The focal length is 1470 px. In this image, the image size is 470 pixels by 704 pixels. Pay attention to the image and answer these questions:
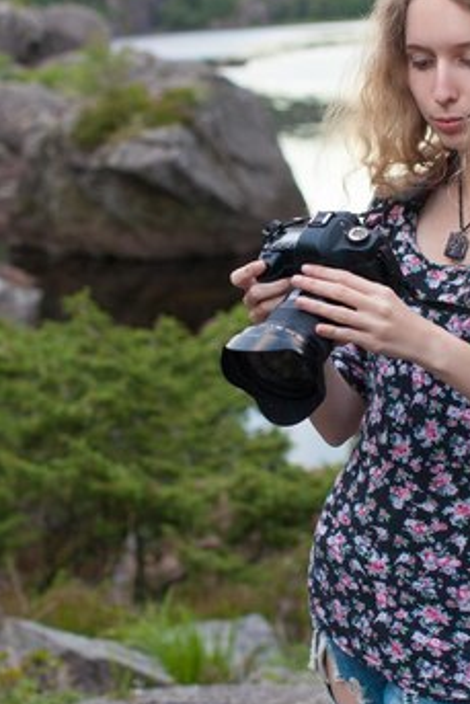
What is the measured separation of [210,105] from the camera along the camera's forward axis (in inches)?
1045

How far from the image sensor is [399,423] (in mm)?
2299

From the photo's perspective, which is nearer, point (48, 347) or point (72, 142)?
point (48, 347)

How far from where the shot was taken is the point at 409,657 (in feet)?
7.49

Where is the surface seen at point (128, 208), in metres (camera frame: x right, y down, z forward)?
(-1.90, -2.55, 26.08)

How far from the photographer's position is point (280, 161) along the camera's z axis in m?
26.3

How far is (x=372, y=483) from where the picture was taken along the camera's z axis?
2333 millimetres

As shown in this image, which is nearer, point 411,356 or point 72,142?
point 411,356

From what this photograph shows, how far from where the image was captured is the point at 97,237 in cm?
2651

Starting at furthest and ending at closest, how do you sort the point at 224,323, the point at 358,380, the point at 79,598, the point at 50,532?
the point at 224,323 → the point at 50,532 → the point at 79,598 → the point at 358,380

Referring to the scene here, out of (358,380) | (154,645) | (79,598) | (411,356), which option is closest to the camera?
(411,356)

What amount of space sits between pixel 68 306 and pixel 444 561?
24.8 feet

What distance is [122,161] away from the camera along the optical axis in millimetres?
25881

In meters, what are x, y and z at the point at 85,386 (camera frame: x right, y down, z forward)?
(-0.87, 0.20, 8.61)

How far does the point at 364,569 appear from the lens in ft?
7.65

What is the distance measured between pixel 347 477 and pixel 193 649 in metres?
3.31

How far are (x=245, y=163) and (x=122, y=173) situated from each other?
2196 mm

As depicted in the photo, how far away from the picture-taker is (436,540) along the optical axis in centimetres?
227

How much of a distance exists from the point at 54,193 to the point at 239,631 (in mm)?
21015

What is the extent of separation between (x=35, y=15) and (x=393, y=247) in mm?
57161

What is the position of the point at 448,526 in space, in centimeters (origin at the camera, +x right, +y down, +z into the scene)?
(33, 27, 226)

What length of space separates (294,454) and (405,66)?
12.2 m

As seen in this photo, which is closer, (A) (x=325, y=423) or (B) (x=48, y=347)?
(A) (x=325, y=423)
